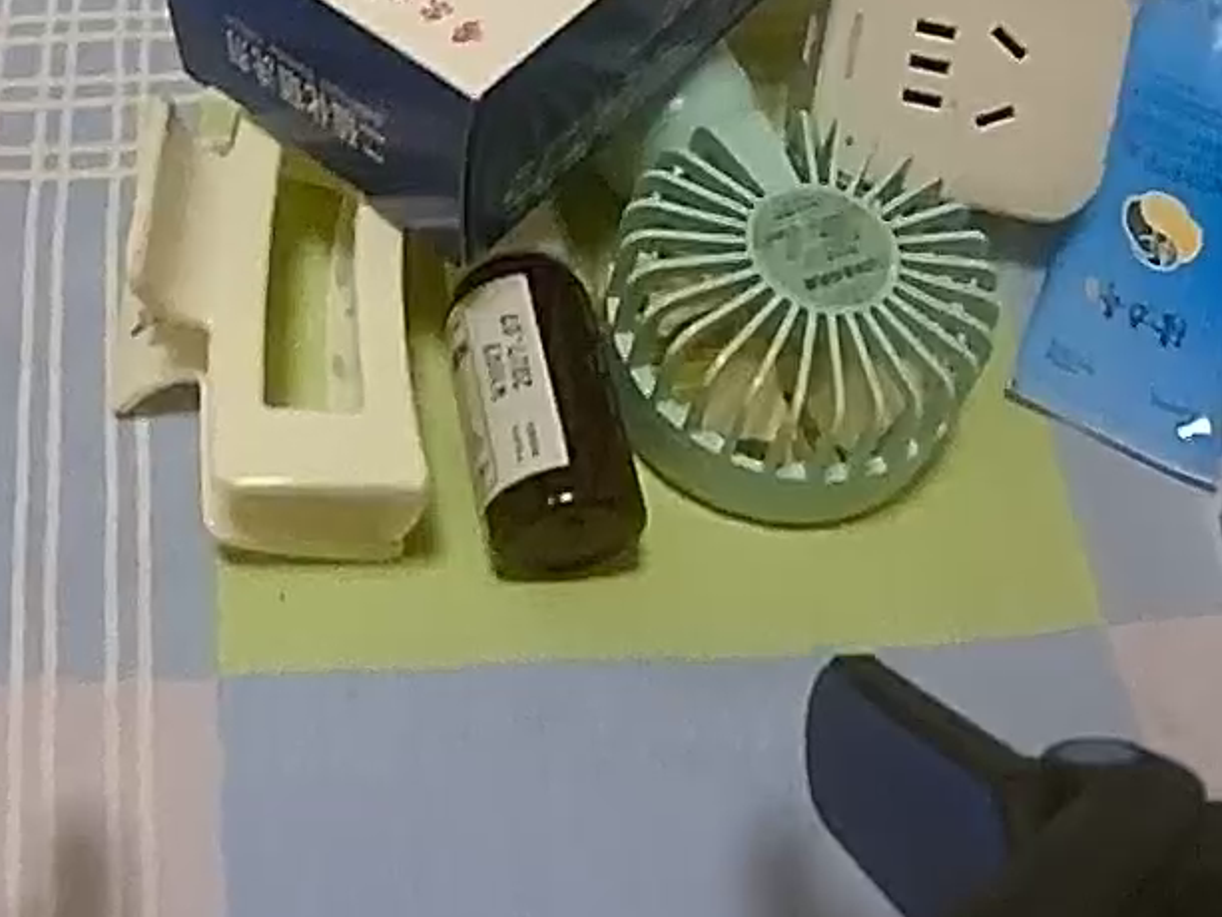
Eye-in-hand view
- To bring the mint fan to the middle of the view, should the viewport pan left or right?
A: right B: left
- A: right
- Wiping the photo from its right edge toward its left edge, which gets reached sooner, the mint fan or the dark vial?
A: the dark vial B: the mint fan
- B: the mint fan
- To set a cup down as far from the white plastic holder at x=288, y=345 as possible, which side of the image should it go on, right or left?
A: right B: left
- A: right
